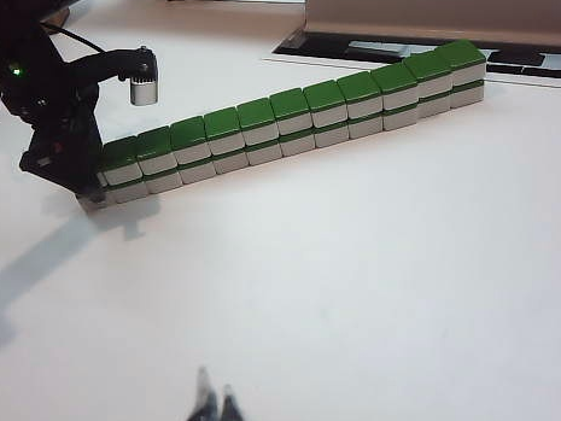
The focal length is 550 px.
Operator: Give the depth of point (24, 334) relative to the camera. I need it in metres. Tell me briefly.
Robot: From the lens, point (24, 334) is about 0.421 m away.
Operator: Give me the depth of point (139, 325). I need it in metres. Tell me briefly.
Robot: From where the picture was taken, point (139, 325) is about 0.406 m away.
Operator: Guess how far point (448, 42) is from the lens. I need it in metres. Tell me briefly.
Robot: The distance between the lens and point (448, 42) is 0.618 m.
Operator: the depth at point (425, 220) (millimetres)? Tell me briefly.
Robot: The estimated depth of point (425, 220) from the camera is 423 mm.
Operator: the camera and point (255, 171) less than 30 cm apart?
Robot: no
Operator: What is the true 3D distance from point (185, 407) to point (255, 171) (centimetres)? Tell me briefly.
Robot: Point (185, 407) and point (255, 171) are 23.0 cm apart.
